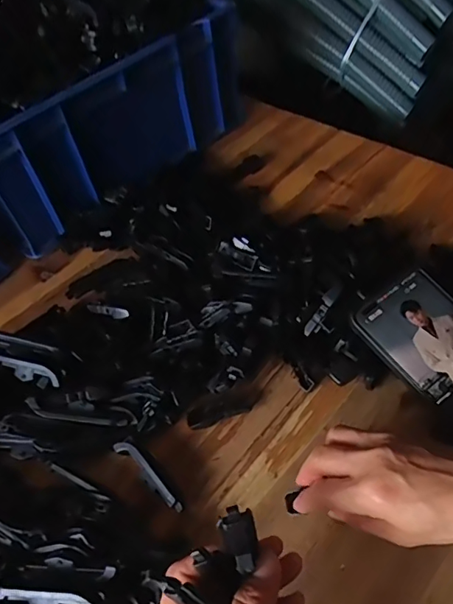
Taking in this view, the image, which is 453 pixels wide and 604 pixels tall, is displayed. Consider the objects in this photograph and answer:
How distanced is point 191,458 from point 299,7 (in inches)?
25.50

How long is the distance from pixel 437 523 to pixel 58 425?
27.9 cm

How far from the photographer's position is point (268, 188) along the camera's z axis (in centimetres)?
59.2

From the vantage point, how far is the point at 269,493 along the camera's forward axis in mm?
348

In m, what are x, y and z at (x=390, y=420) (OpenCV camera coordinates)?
(0.129, 0.093, 0.374)

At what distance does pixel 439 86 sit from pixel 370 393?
969 mm

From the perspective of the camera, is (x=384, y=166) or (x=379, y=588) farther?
(x=384, y=166)

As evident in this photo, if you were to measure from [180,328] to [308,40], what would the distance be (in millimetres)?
536

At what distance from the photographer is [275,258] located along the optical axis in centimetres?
47.1

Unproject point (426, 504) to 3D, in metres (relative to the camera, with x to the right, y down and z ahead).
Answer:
(0.112, 0.113, 0.255)

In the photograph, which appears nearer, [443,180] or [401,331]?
[401,331]

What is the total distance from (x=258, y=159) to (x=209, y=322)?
266mm

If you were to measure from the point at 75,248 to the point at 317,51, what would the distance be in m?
0.47

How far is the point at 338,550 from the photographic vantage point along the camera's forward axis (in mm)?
309

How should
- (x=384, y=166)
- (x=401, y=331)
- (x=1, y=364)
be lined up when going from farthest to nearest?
(x=384, y=166) → (x=1, y=364) → (x=401, y=331)

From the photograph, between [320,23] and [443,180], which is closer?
[443,180]

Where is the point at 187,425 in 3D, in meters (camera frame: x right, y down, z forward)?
(-0.031, 0.099, 0.393)

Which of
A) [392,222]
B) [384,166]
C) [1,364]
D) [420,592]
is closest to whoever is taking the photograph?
[420,592]

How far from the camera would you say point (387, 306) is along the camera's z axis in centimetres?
38.9

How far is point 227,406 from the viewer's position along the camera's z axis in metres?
0.39

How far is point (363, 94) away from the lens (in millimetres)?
787

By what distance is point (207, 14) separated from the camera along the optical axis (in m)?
0.60

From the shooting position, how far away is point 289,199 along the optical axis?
22.66 inches
